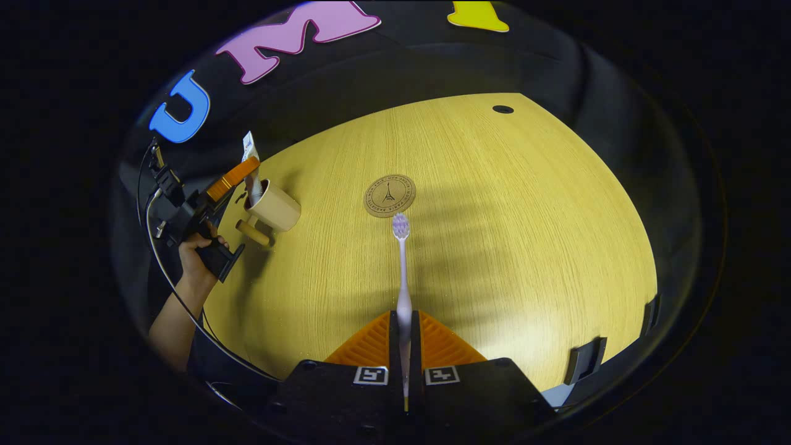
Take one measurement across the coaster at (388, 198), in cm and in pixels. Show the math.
True size: about 8.9 cm
Edge pixels: (365, 206), (414, 184)
Size in pixels = sqrt((414 - 365)^2 + (206 - 184)^2) = 54 px
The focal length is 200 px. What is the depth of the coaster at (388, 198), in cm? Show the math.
Depth = focal length * true size / size in pixels = 200 * 8.9 / 54 = 33.0 cm
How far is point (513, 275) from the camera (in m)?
0.20
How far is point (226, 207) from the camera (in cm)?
52.3
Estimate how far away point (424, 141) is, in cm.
37.2
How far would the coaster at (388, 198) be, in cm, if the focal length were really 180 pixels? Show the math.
Depth = focal length * true size / size in pixels = 180 * 8.9 / 54 = 29.7 cm
